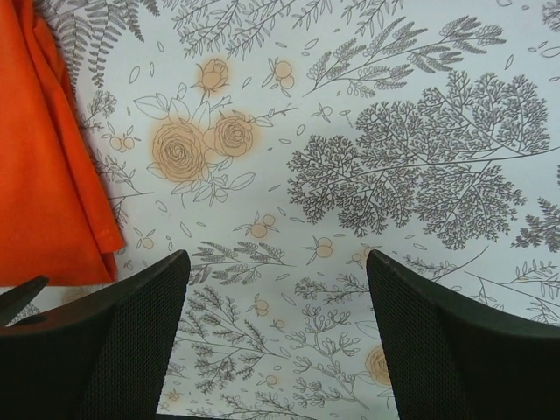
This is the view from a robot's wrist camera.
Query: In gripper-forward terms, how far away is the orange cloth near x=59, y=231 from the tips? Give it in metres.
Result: Approx. 0.069m
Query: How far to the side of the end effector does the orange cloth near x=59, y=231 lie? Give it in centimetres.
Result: Left by 16.2cm
